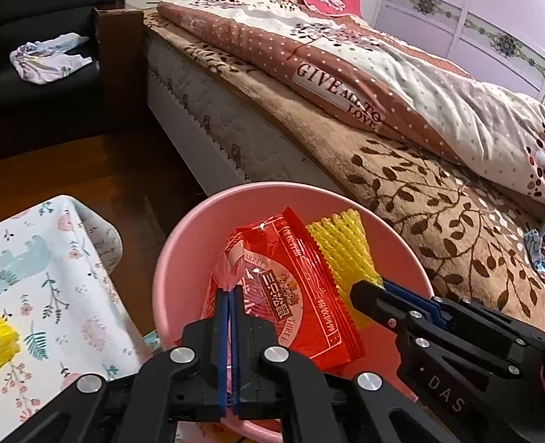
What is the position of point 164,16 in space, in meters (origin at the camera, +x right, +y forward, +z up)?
(-0.404, 0.946, 0.835)

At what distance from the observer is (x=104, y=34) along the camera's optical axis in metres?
0.813

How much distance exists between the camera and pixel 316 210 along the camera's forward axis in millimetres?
290

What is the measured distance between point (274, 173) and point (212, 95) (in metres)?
0.288

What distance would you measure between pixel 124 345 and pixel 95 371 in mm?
28

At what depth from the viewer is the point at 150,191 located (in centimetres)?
95.3

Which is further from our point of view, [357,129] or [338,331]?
[357,129]

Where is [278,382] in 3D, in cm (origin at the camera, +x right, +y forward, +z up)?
(0.3, 7.4, -4.4)

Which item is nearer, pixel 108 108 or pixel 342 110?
pixel 342 110

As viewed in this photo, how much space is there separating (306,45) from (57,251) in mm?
539

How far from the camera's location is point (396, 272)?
0.865ft

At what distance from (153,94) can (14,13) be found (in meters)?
0.937

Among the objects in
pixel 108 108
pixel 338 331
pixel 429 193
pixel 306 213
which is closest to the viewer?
pixel 338 331

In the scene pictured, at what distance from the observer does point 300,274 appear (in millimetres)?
157

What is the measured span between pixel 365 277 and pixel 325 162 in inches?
10.91

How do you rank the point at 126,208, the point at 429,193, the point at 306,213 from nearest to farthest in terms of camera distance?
the point at 306,213
the point at 429,193
the point at 126,208

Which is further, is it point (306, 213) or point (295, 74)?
point (295, 74)

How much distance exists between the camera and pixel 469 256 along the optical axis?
31.3 centimetres

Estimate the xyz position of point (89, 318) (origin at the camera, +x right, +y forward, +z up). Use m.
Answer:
(-0.125, 0.172, -0.069)

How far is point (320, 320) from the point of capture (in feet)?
0.480

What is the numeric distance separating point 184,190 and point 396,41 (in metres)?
1.514

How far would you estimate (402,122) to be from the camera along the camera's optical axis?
0.432 m

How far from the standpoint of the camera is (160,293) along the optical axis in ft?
0.559
